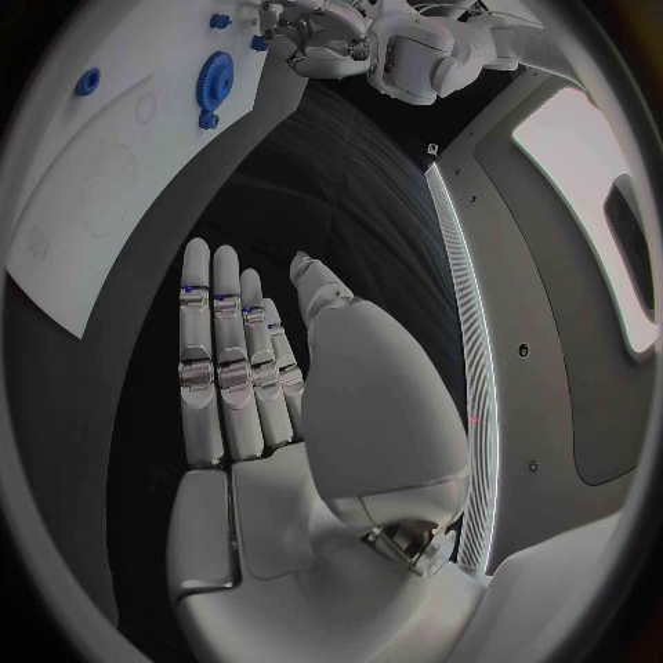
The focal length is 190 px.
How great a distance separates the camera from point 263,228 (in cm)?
56.8

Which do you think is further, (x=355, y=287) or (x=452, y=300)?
(x=452, y=300)

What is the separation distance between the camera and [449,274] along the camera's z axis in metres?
1.448

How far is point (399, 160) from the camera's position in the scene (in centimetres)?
168.1

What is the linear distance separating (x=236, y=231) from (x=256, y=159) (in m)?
0.352

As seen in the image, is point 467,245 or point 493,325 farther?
point 467,245

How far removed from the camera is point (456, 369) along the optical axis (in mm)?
1080

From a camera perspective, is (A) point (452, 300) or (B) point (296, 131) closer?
(B) point (296, 131)

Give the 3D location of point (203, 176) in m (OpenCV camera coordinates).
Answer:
(-0.199, -0.202, 0.223)

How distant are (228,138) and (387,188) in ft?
4.291

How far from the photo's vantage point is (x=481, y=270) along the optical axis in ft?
3.992

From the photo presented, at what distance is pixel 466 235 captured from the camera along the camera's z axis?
4.633 feet

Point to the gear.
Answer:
[214, 76]

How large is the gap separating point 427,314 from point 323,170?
0.872m

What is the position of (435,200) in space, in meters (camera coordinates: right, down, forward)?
(1.357, -1.294, 1.858)

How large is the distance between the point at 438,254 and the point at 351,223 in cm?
104.5

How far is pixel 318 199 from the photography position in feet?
2.477

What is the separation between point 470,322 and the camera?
1.221 m
